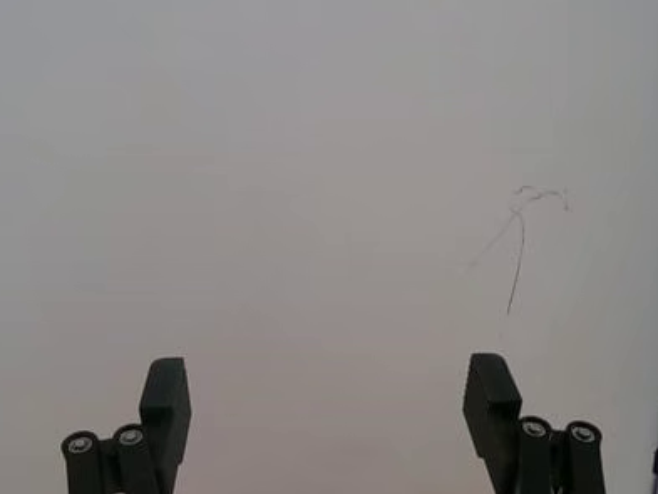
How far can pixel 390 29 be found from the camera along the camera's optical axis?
59.7cm

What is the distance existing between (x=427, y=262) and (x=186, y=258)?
254mm

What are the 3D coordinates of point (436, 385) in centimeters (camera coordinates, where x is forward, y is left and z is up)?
(64.0, -10.5, -13.7)

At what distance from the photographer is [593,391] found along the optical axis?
82.9cm

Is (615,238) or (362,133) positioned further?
(615,238)

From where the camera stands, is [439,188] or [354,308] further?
[439,188]

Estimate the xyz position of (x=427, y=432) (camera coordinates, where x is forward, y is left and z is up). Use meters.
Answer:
(0.632, -0.097, -0.181)

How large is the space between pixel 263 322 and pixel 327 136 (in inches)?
6.36

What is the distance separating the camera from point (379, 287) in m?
0.590

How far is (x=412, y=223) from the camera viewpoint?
2.022 ft

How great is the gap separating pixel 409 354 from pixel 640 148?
471mm

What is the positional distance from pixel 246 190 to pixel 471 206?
0.264 meters

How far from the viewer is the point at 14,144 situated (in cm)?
39.6

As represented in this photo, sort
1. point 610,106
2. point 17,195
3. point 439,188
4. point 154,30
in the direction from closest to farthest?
point 17,195 → point 154,30 → point 439,188 → point 610,106

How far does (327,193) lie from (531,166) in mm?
288

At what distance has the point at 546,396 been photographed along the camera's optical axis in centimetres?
76.6

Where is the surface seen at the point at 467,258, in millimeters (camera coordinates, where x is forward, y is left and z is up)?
(669, -140, -13)

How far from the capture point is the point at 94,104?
428 mm

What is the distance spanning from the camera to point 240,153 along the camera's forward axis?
0.497m

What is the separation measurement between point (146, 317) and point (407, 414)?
0.923 feet

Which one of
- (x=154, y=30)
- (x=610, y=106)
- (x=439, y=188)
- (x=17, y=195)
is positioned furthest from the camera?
(x=610, y=106)

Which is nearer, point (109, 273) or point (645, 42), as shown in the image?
point (109, 273)

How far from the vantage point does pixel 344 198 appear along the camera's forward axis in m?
0.563
